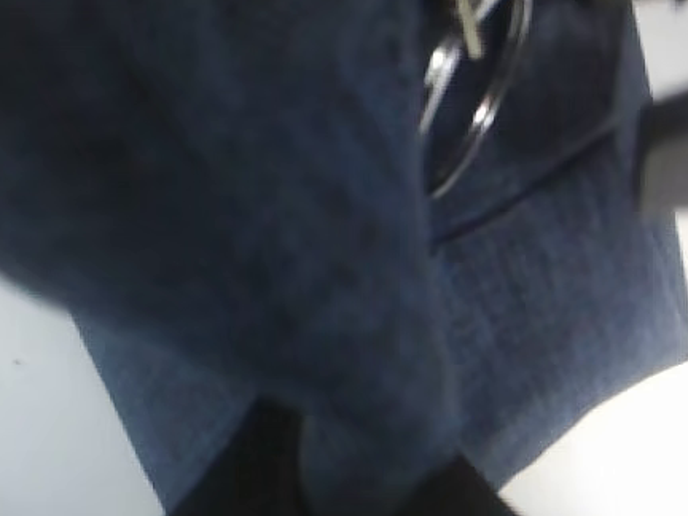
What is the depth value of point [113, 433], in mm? 191mm.
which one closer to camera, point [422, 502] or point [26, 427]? Point [422, 502].
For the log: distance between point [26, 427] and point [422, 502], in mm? 137mm.
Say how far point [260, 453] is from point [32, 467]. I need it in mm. 116mm.
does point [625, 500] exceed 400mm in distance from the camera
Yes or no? No.
